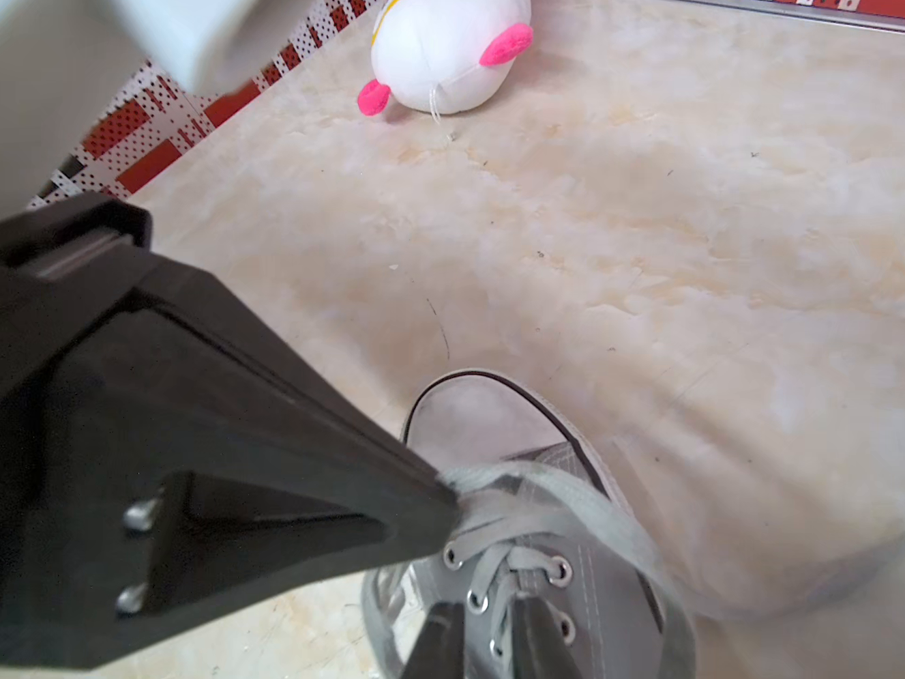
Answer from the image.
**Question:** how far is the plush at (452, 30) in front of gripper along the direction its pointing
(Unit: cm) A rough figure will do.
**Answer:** Still 32 centimetres.

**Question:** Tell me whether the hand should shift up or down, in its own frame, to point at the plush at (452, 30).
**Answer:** It's up in the gripper's frame.

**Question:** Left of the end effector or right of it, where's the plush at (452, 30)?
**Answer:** Left, judging by the image.

